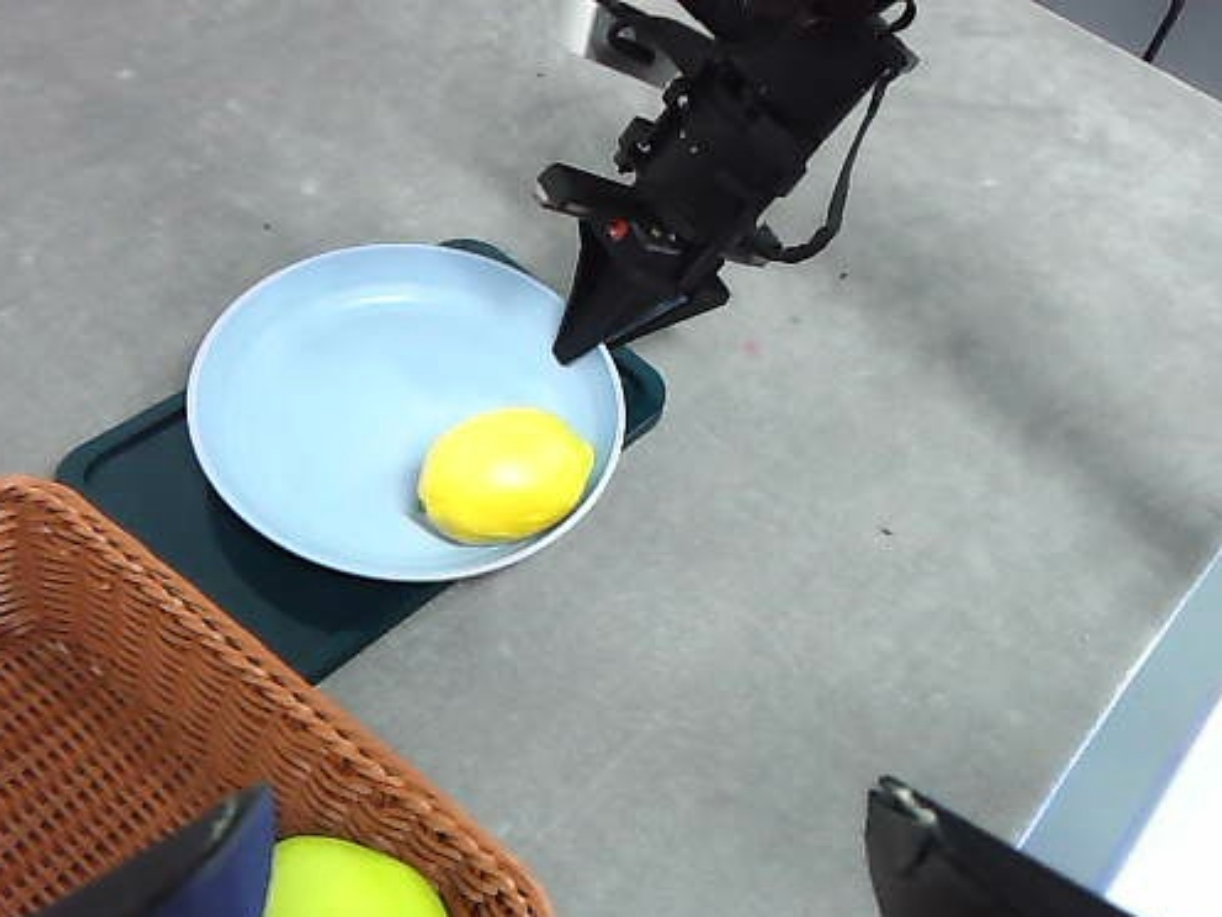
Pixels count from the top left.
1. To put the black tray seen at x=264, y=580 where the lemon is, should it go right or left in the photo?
right
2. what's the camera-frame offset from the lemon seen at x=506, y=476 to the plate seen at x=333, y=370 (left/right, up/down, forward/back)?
left 0.093 m; up 0.062 m; forward 0.083 m
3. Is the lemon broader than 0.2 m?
nope
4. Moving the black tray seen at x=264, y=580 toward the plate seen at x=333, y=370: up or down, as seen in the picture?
up
